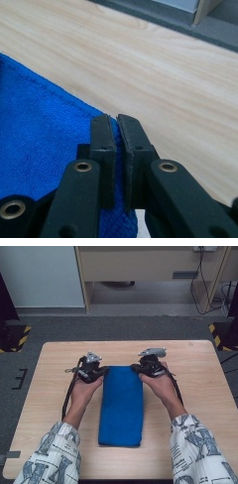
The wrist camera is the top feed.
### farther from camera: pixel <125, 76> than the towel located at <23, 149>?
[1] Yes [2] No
[1]

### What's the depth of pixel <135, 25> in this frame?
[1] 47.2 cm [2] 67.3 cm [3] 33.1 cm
[3]

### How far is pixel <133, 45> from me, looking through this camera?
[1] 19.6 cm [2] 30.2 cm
[2]

